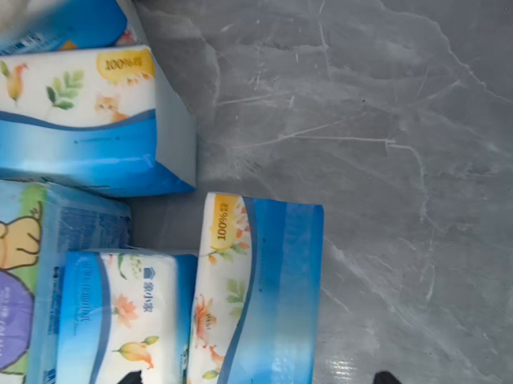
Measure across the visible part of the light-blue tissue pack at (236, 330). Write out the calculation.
Physical span ≈ 6.5 cm
Edges: (192, 326), (315, 339)
Span in the image = √((315 - 192)² + (339 - 326)²) = 124 px
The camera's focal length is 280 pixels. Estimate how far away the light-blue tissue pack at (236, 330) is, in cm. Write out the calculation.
Distance from the camera = focal length · physical span / span in the image = 280 · 6.5 / 124 = 14.7 cm
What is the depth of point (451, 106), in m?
0.24
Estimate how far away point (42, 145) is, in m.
0.16
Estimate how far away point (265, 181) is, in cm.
24.2
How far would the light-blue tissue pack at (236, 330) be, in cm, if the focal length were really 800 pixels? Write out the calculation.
Distance from the camera = focal length · physical span / span in the image = 800 · 6.5 / 124 = 41.9 cm
